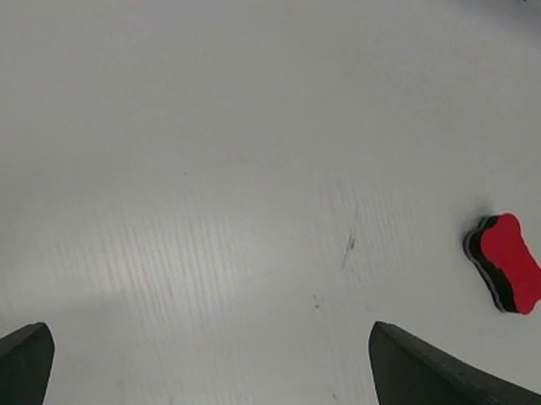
The actual length of the red eraser @ (495, 245) is close to 7.5 cm.
The picture puts the red eraser @ (495, 245) at a depth of 38.2 cm.
The red eraser @ (495, 245) measures 3.5 cm across.
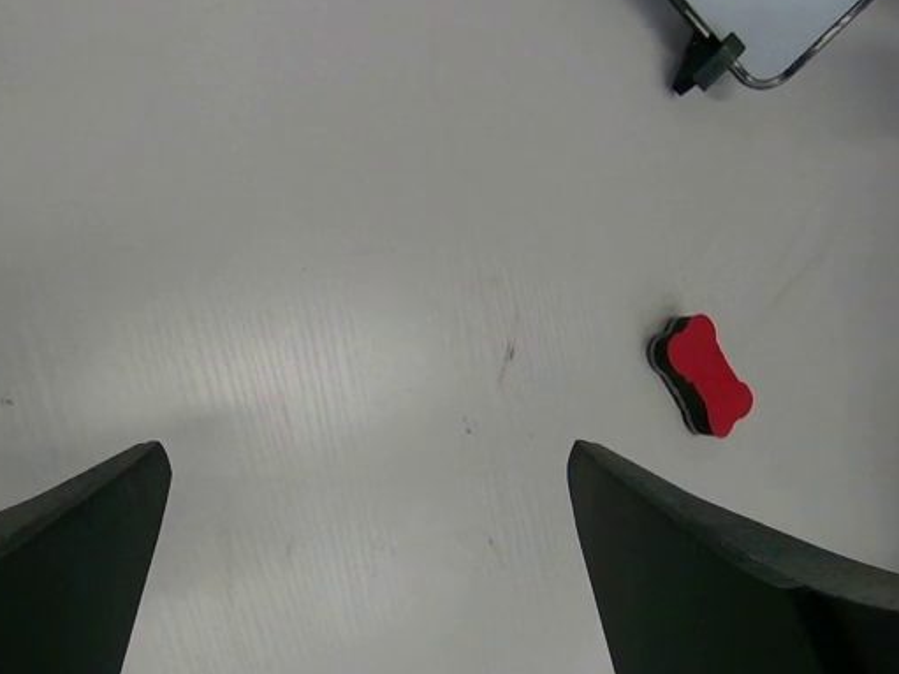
The picture puts the red eraser @ (688, 358) at a depth of 39.5 cm.
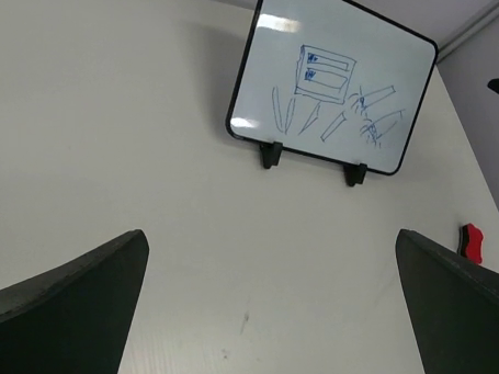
The picture puts the whiteboard @ (333, 77) at a depth of 57.0 cm.
